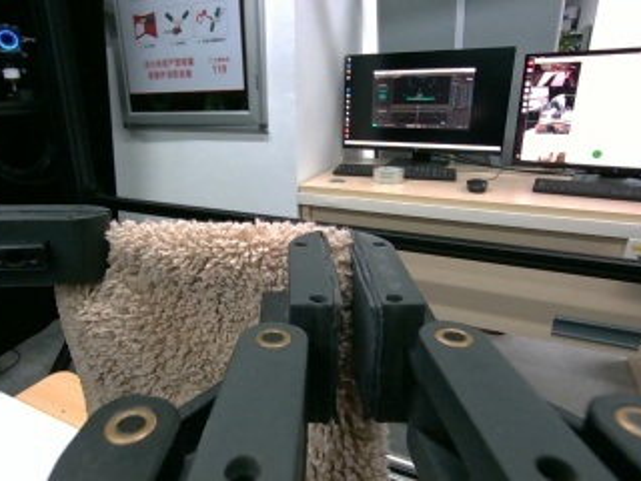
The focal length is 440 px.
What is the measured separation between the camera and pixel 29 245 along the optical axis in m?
0.137

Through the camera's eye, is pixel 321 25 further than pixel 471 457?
Yes

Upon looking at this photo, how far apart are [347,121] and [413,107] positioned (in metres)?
0.271

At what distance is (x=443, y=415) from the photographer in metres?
0.062

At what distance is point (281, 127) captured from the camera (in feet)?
4.655

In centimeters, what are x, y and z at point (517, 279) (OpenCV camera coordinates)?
(58.7, 11.7, 132.8)

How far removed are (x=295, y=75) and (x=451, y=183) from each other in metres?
0.626

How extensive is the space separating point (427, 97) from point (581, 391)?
3.964 feet

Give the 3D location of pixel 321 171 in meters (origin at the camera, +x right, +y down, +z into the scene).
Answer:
(0.002, -0.261, 1.648)

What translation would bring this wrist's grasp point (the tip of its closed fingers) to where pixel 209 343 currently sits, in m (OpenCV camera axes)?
(-0.042, 0.030, 0.039)

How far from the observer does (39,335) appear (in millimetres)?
1877

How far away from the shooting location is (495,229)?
4.148 ft

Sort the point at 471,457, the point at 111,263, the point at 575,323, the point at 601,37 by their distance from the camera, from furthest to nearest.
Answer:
the point at 601,37 → the point at 575,323 → the point at 111,263 → the point at 471,457

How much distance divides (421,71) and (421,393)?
170.2cm

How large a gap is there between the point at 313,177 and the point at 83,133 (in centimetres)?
80.0

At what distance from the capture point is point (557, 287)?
4.226 ft

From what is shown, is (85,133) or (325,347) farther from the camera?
(85,133)

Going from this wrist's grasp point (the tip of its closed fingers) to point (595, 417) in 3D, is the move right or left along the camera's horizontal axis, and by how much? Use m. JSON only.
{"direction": "right", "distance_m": 0.032}

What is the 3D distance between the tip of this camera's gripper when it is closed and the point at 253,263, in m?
0.039

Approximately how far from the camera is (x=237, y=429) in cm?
4.9

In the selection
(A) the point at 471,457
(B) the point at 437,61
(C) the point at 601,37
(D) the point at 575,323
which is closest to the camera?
(A) the point at 471,457

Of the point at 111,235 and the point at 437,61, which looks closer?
the point at 111,235

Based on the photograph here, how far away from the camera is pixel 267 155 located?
1.468m

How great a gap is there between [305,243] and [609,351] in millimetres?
1473

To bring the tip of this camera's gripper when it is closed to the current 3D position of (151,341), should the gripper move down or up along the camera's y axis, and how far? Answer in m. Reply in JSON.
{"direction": "down", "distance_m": 0.030}

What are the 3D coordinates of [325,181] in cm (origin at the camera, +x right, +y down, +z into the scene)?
(1.6, -20.7, 153.3)

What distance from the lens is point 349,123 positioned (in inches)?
70.02
